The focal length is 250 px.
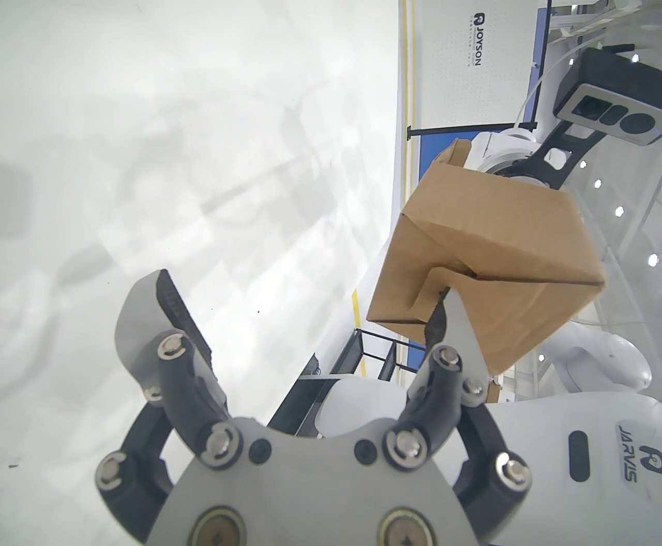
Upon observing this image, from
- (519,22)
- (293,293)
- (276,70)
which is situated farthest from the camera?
(519,22)

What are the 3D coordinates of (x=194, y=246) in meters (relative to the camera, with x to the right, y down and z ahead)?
(-0.102, -0.026, 0.205)

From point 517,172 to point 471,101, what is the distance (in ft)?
9.467

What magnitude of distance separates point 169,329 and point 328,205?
0.348 meters

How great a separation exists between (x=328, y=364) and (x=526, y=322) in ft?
6.622

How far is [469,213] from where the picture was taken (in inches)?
4.30

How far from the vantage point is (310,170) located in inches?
12.99

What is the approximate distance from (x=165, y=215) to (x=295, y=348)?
285mm

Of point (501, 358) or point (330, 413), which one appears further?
point (330, 413)

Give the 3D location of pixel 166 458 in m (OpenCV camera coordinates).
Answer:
(-0.139, 0.168, 0.218)

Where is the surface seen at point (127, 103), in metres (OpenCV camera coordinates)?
(-0.117, -0.107, 0.143)

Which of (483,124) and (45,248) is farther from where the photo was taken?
(483,124)

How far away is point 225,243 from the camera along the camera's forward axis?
0.234m

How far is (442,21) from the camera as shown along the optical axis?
2.053 m

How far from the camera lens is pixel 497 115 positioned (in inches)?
86.63

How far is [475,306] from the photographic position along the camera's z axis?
0.390 feet

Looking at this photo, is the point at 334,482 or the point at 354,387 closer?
the point at 334,482

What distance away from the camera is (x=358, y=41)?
0.365m

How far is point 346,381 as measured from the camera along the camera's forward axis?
623 mm

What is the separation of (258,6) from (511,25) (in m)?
2.956

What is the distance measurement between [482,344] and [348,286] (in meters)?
0.424

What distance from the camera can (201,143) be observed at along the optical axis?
0.631 feet

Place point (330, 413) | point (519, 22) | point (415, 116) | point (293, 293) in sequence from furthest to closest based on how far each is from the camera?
1. point (415, 116)
2. point (519, 22)
3. point (330, 413)
4. point (293, 293)
